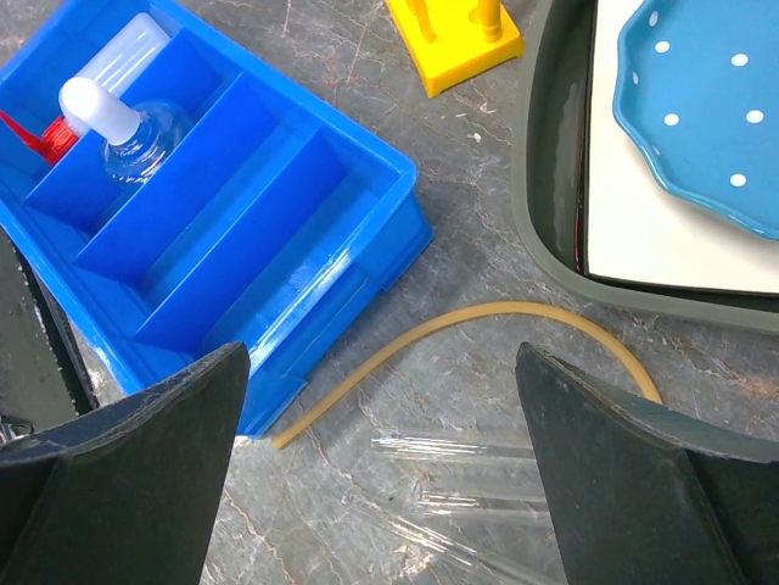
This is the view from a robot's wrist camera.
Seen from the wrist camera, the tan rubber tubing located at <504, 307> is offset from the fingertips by 8 centimetres to the right.
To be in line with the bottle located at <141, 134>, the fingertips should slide 17 centimetres to the left.
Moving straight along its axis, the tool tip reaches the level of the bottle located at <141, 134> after 22 centimetres.
